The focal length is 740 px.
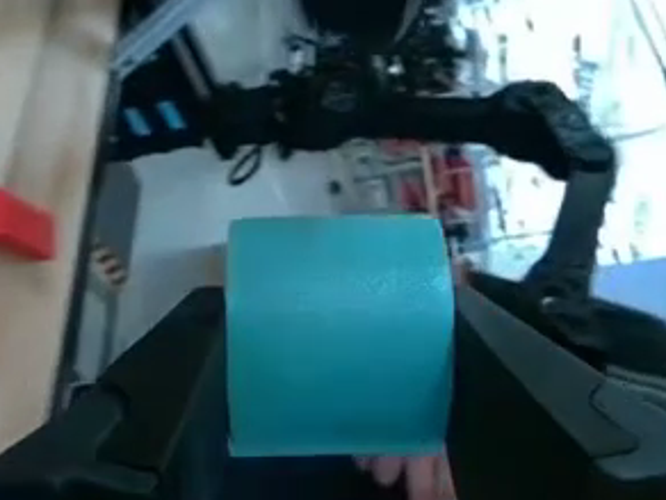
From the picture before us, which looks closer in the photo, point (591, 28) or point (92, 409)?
point (92, 409)

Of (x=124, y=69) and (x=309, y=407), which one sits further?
(x=124, y=69)

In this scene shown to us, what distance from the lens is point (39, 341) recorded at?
0.464 metres

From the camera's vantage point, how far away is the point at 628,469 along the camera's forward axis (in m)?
0.064

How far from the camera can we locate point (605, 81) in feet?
12.250

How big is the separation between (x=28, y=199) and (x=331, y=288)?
424 mm

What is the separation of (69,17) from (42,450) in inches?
22.56

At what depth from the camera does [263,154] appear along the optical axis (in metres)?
0.928

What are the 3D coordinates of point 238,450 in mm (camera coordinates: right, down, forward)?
(-13, 27, 100)

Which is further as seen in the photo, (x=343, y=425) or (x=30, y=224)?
(x=30, y=224)

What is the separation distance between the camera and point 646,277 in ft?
11.940

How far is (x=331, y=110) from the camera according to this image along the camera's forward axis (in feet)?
2.845

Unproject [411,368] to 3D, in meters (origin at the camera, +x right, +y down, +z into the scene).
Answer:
(0.010, 0.015, 0.097)

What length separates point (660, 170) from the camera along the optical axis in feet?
12.570

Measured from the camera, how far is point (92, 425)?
65 millimetres

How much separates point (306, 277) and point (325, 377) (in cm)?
1.3

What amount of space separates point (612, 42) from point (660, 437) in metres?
3.960

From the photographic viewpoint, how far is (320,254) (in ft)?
0.327

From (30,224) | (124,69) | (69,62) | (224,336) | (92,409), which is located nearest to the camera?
(92,409)

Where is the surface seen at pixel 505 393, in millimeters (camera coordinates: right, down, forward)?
(18, 15, 82)

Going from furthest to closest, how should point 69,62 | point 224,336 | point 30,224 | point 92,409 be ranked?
point 69,62, point 30,224, point 224,336, point 92,409

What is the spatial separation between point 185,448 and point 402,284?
0.130 feet
